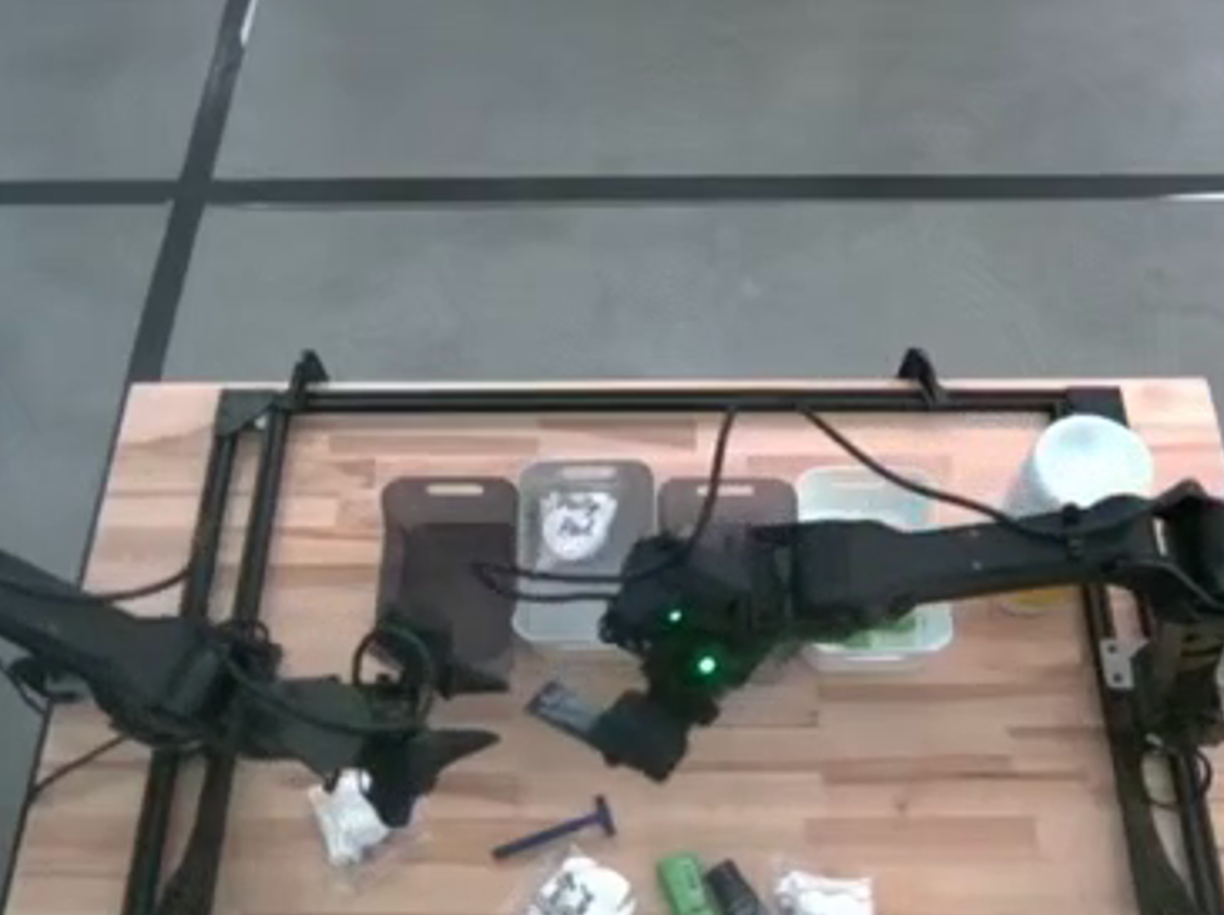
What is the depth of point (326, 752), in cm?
71.5
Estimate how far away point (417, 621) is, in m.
0.80
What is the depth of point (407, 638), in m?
0.81
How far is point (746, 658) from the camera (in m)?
0.77
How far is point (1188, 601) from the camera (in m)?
0.67
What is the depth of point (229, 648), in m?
0.76
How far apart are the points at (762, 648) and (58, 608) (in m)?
0.49
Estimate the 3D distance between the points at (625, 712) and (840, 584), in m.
0.17
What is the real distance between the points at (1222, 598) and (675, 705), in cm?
37.3
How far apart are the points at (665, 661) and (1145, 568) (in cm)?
32.7
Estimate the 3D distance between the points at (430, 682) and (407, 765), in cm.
8.4
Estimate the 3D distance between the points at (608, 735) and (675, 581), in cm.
12.7
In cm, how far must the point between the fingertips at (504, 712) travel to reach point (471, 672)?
5.2
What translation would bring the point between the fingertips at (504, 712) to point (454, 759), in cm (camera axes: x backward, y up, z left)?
2.1, -3.5, 3.8
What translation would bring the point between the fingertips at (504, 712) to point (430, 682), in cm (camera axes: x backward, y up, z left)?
6.2, 3.3, 4.9
